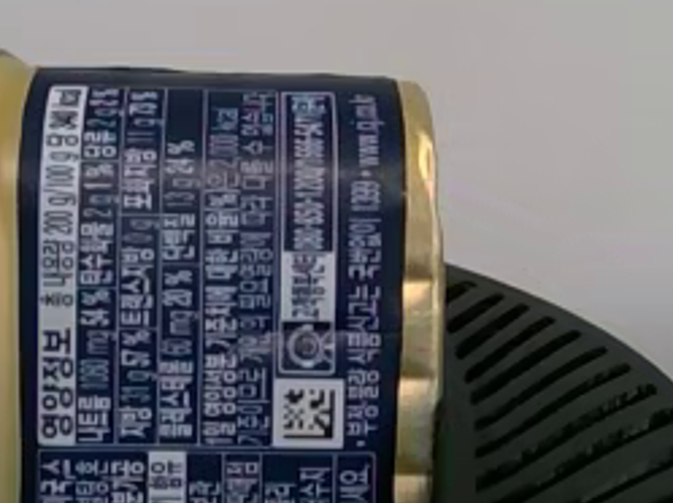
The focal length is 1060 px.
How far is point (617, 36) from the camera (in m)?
0.43
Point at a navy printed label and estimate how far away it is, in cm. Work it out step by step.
Position in the image: (212, 220)
Edge pixels: (25, 482), (390, 482)
Size in the image = 390 - 25 = 365 px
Real size ≈ 3.5 cm
Distance = focal length × real size / size in the image = 1060 × 3.5 / 365 = 10.2 cm
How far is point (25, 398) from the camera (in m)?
0.10
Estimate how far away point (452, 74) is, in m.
0.42
